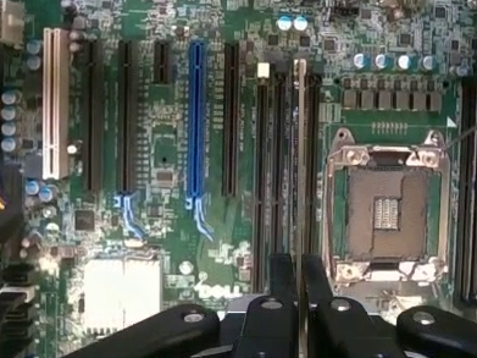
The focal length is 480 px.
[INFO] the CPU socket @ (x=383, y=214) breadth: 7.8 cm
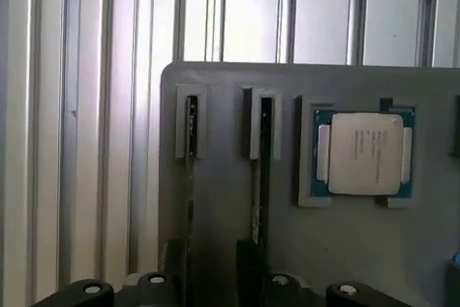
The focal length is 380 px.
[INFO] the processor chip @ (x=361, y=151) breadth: 3.9 cm
